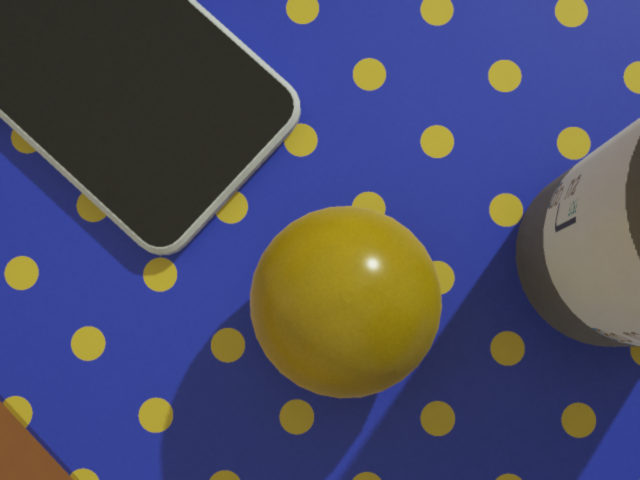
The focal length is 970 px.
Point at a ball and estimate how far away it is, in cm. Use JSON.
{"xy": [345, 302], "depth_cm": 25.9}
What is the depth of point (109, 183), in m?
0.312
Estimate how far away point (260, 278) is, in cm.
27.6
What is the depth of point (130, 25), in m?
0.318
